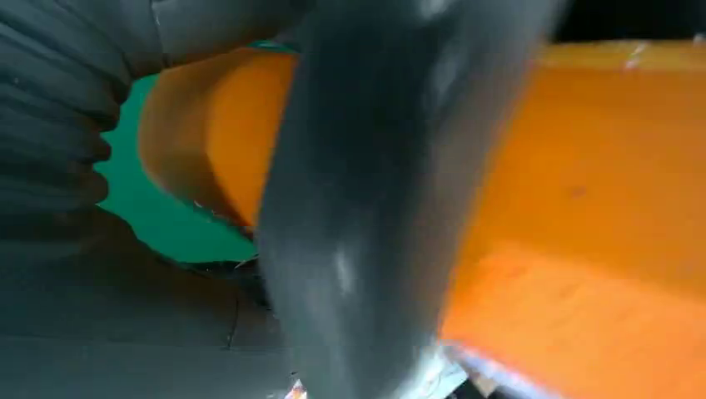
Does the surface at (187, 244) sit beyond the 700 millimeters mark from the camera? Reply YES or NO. NO
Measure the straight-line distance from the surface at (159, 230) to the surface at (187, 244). Around 27 millimeters
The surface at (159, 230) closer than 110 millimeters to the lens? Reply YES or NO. NO
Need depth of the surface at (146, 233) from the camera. Around 266 millimeters
